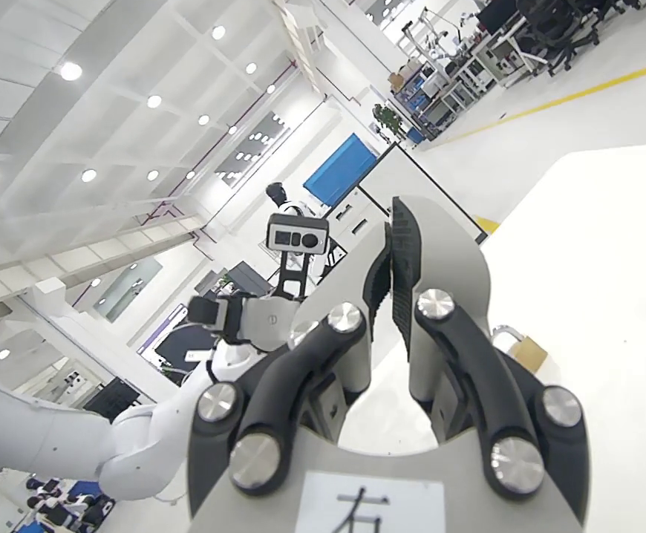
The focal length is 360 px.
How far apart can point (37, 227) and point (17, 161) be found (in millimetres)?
1045

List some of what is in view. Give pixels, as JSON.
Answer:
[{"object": "small brass padlock", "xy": [526, 352]}]

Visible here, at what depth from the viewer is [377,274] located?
106 mm

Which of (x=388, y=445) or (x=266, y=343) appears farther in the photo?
(x=388, y=445)

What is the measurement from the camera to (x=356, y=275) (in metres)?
0.104

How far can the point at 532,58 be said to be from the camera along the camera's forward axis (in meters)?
3.439

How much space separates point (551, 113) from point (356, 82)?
379.0 cm

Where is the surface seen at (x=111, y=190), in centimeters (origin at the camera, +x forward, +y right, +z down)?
(507.2, -286.7, -104.1)

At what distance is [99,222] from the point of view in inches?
209.03

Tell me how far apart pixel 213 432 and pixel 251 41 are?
5794 millimetres

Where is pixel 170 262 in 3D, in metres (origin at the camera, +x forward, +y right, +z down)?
(6.023, -2.400, -0.082)

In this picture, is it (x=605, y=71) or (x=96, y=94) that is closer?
(x=605, y=71)

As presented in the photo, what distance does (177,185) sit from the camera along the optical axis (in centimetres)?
618.5

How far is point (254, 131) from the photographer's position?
242.40 inches

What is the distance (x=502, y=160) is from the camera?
115.78 inches

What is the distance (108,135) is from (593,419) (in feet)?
16.675

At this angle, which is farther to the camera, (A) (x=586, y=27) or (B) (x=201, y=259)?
(B) (x=201, y=259)

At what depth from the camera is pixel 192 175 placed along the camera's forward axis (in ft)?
20.236
